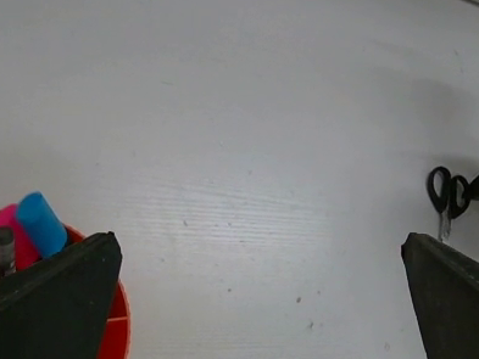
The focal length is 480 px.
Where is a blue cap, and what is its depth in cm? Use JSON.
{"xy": [45, 229], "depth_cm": 27.6}
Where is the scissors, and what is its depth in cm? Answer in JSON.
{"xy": [449, 196], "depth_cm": 59.2}
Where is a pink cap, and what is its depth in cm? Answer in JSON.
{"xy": [26, 253], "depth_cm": 27.4}
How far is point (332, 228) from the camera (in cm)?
50.3
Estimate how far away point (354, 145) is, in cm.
55.7
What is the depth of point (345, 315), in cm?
47.4
